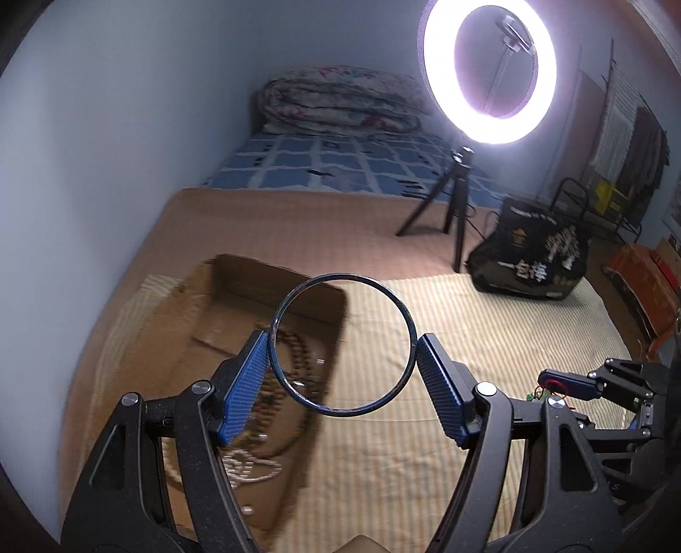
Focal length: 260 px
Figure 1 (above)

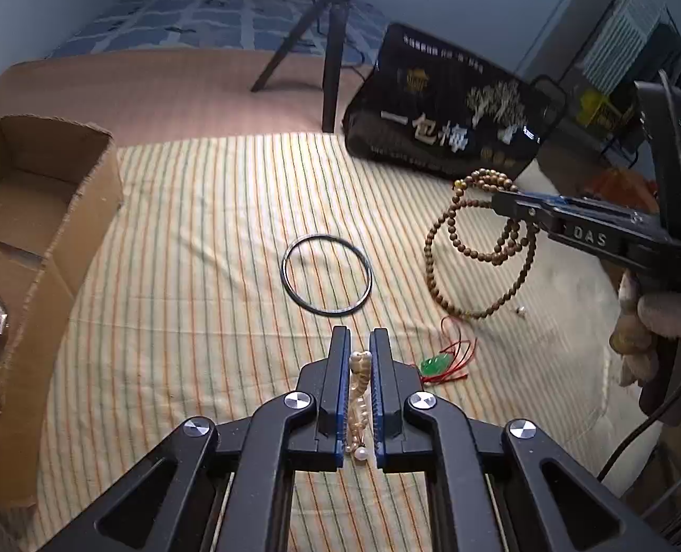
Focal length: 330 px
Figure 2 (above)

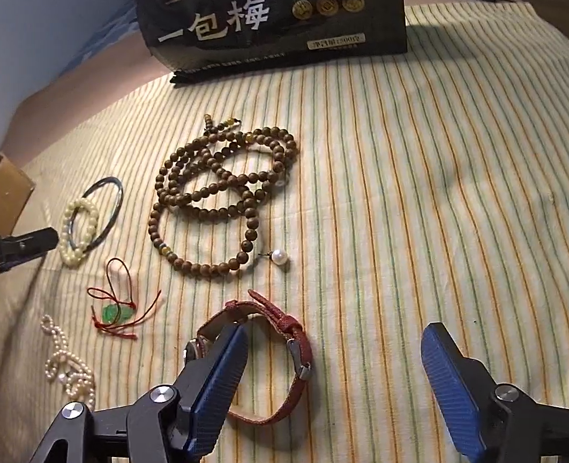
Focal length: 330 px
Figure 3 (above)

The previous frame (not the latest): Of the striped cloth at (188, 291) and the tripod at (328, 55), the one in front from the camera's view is the striped cloth.
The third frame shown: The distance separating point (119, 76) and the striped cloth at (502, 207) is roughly 49.3 cm.
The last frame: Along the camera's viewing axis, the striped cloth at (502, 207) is 14.9 cm out.
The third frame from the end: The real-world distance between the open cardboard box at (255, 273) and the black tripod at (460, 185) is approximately 32.5 cm.
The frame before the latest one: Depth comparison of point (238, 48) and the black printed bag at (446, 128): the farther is point (238, 48).
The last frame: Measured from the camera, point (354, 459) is 11.8 cm away.
